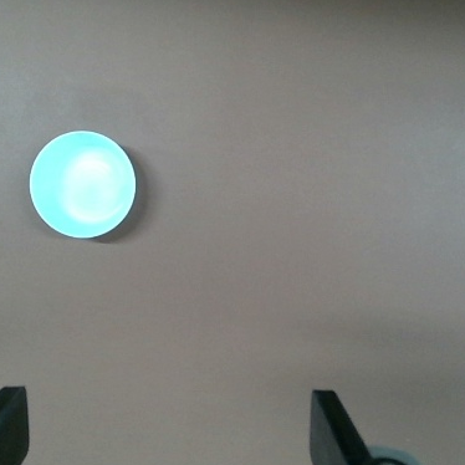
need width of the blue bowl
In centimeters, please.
11.9 centimetres
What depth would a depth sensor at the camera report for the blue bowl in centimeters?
57.5 centimetres
